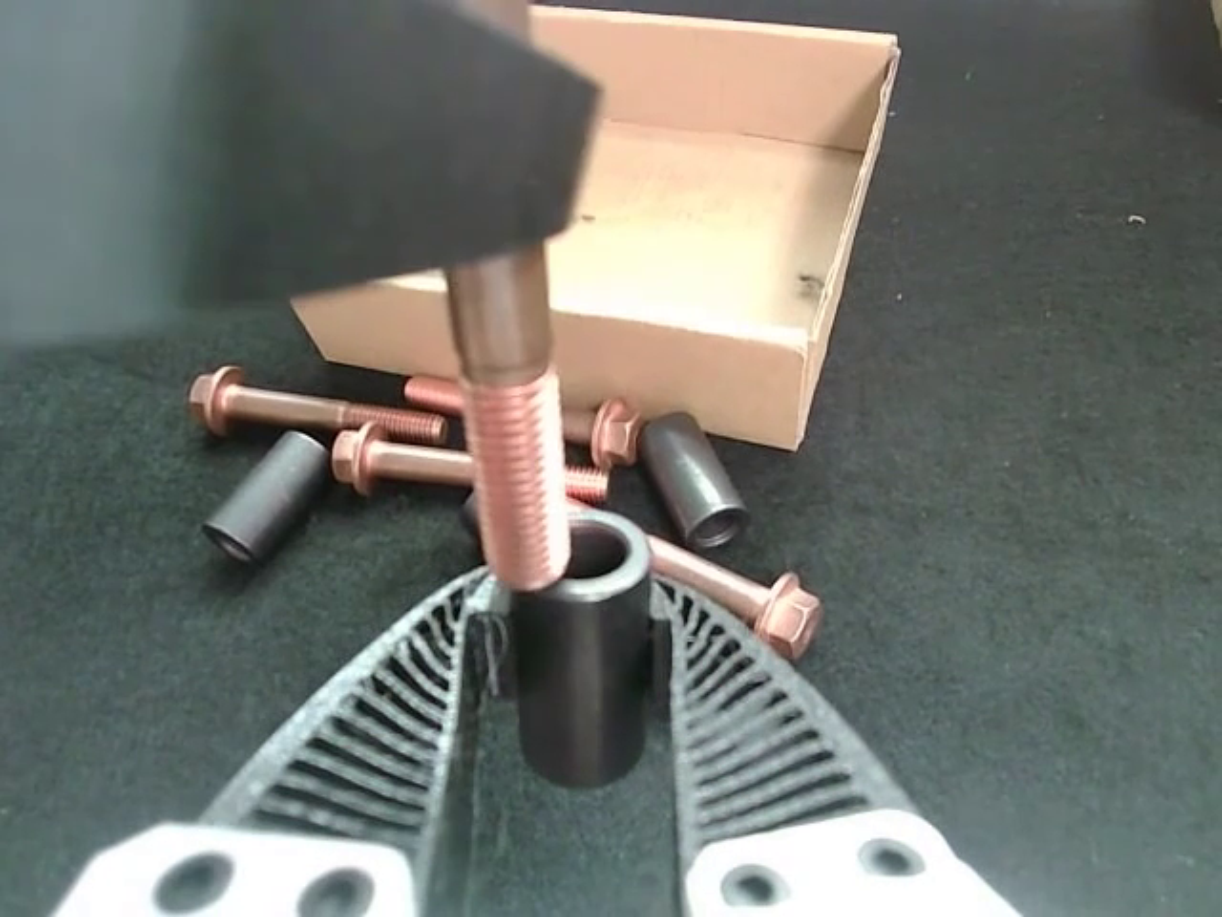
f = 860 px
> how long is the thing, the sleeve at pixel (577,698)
It's about 3.8 cm long.
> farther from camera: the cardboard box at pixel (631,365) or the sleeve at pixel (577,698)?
Probably the cardboard box.
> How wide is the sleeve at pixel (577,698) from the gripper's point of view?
roughly 1.9 cm
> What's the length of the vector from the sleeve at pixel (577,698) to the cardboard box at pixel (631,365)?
Roughly 12.9 cm.
